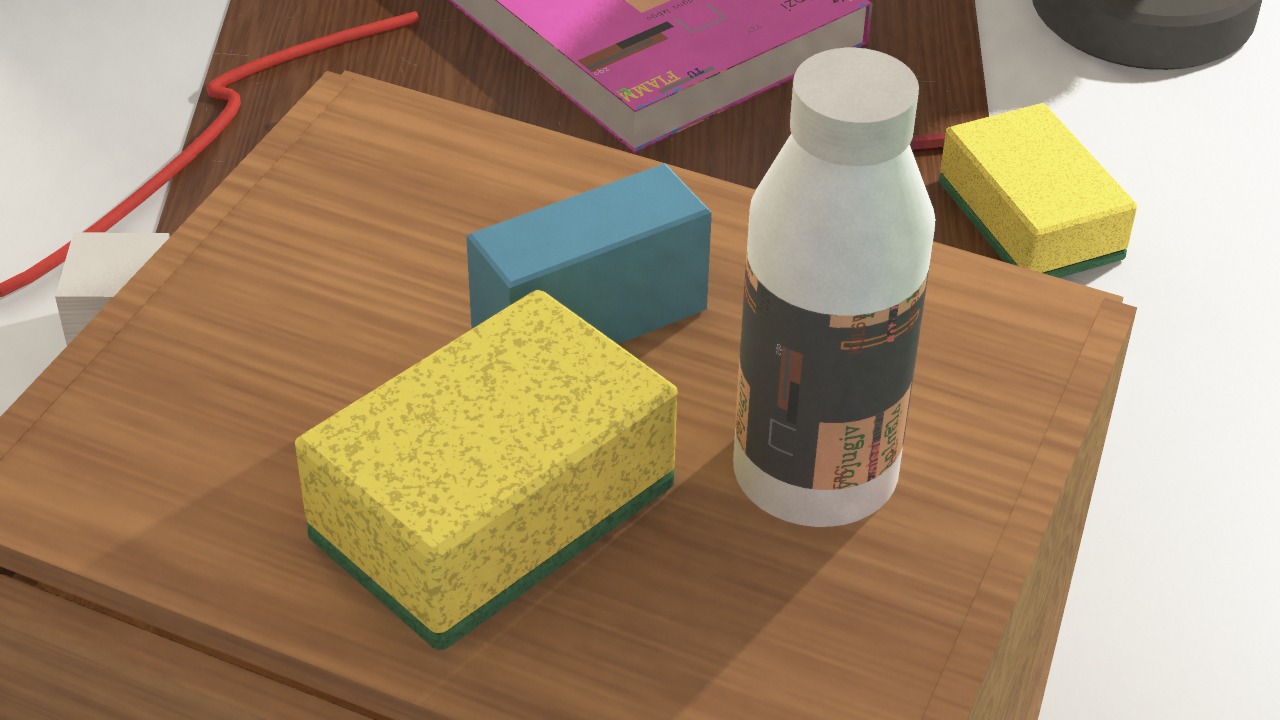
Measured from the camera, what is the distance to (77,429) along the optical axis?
23.70 inches

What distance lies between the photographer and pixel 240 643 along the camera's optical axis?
55.1 cm

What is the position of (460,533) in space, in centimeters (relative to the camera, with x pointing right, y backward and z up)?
(-4.5, -52.5, -4.3)

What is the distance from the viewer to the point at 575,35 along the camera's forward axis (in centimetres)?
111.5

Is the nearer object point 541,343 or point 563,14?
point 541,343

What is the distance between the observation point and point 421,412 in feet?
1.82

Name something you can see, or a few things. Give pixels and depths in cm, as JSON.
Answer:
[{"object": "sponge", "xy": [487, 466], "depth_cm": 54.0}]

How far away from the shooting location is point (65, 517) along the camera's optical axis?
1.896 ft

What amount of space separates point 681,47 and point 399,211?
0.46 meters

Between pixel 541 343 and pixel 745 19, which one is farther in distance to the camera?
pixel 745 19

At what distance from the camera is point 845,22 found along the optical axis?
44.88 inches

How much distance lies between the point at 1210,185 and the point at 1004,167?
12.5cm

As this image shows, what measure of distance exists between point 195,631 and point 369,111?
221 mm

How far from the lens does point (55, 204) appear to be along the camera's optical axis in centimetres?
105.3

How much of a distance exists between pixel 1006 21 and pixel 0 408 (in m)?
0.58

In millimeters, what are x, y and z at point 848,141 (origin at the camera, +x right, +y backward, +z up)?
(49, -498, 52)

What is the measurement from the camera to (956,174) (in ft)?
3.45
